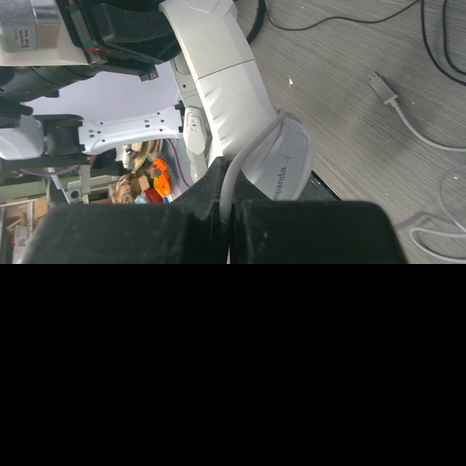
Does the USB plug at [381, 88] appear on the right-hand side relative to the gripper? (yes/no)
yes
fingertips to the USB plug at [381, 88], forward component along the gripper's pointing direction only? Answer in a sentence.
Along where the gripper points, the separation between its tips and the USB plug at [381, 88] is 6.6 in.
